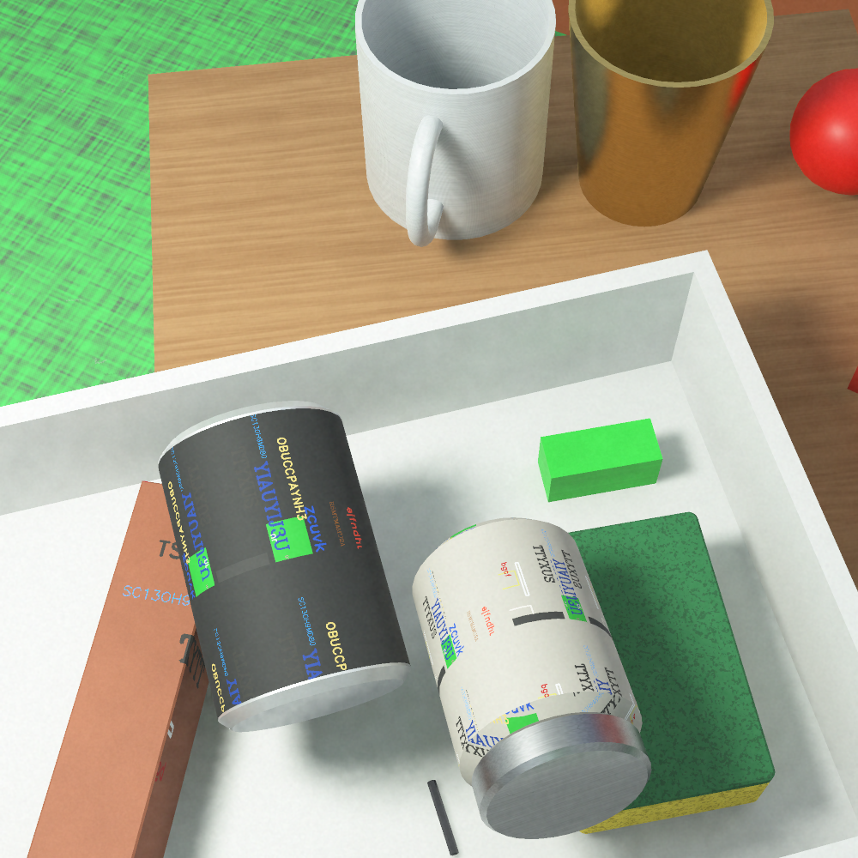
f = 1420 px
Q: Does the camera see the jar at column 529, row 679 at a greater distance than the block at column 599, row 460?
A: no
Q: How much distance separates the camera from the can at column 280, row 565 (cm)? Say it as you would aloud.
A: fifty-one centimetres
Q: Estimate how far from the lens the mug at column 454, row 124 is. Answer in cm. Say it as you would aloud.
A: sixty-four centimetres
Q: What depth does the camera see pixel column 57, row 725 at (cm)? Say it as you would aloud.
A: fifty-nine centimetres
Q: Find the distance between pixel column 699, row 233 and the camera. Answer in cm. Say it as you would aloud.
A: seventy-one centimetres
